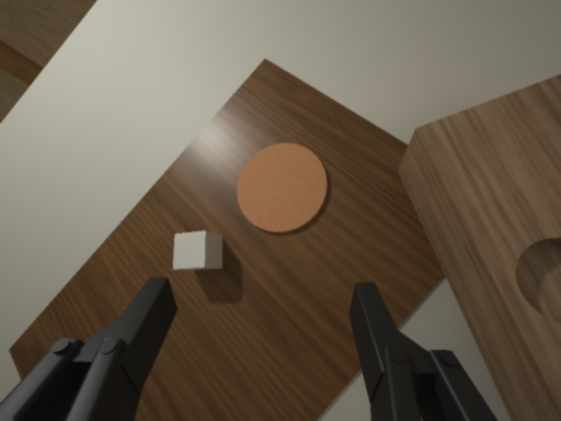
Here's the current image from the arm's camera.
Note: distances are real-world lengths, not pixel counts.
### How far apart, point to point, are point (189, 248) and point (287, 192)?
~100mm

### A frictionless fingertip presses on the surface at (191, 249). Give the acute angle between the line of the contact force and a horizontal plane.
~90 deg

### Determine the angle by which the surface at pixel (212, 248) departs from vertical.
~0 deg

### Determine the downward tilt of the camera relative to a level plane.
~70 deg

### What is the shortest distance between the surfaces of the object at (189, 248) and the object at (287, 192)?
~30mm

